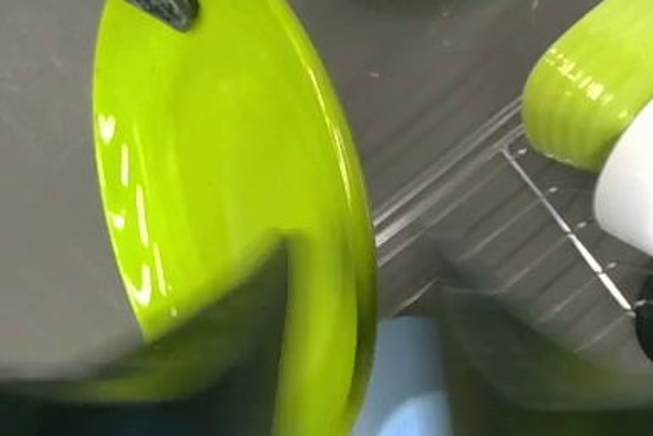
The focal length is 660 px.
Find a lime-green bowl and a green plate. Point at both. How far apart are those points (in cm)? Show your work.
Lime-green bowl: pixel (635, 42), depth ≈ 31.2 cm
Green plate: pixel (222, 140), depth ≈ 20.6 cm
Offset across the image ≈ 17.7 cm
Depth offset = 31.2 − 20.6 = 10.6 cm
Straight-line distance = √(offset across the image² + depth offset²) = √(17.7² + 10.6²) = 20.6 cm
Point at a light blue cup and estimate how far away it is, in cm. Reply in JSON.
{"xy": [403, 433], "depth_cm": 27.3}
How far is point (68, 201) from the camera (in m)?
0.433
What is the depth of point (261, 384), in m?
0.072
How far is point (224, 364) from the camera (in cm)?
7.7
